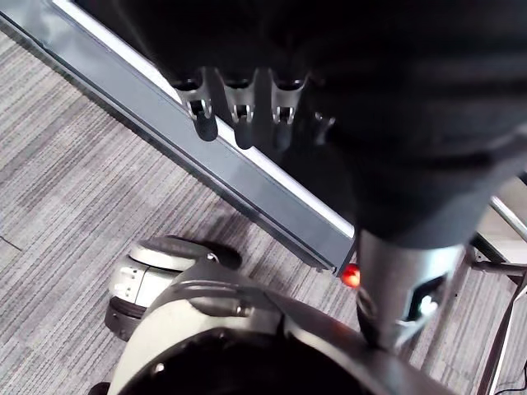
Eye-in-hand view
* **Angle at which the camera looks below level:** 73°
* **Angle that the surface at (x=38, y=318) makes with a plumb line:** 90°
